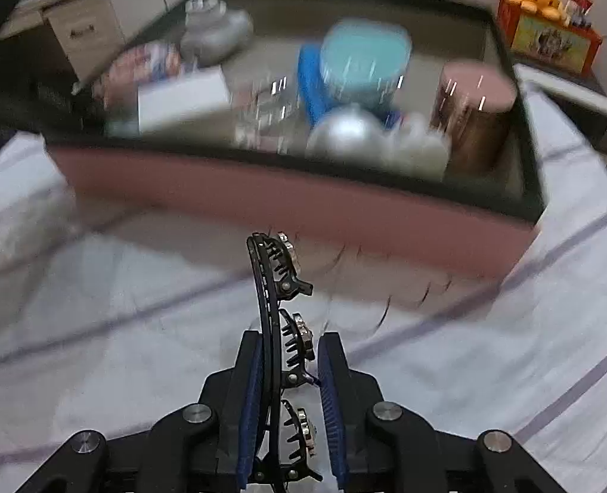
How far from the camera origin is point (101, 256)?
188 millimetres

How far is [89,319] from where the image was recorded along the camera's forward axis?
0.167 meters

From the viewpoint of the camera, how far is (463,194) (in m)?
0.132

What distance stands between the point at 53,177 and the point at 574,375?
353mm

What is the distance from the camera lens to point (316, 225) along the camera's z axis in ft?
0.574

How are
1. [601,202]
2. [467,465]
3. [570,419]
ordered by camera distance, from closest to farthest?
[467,465] < [570,419] < [601,202]

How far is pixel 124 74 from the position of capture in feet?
0.645

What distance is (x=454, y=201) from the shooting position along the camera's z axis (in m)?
0.136

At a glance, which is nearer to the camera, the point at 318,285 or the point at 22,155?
the point at 318,285

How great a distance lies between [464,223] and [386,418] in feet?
0.321

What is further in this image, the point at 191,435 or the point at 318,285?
the point at 318,285

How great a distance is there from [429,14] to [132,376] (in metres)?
0.343

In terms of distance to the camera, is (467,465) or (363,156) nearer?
(467,465)

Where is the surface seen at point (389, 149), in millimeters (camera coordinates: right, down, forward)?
(40, -45, 162)

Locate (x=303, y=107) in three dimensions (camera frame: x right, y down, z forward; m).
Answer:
(0.001, -0.095, 0.239)

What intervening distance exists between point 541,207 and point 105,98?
0.820 ft

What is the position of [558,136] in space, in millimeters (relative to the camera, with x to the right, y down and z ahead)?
(193, -83, 220)

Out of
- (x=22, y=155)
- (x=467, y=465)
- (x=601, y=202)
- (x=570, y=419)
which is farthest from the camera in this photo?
(x=22, y=155)

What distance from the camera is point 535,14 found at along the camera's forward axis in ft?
2.420

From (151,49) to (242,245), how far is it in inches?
5.95

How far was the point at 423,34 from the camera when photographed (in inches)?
10.85

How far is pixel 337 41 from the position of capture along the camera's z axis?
0.198 metres

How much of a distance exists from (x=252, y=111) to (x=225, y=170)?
0.101 metres
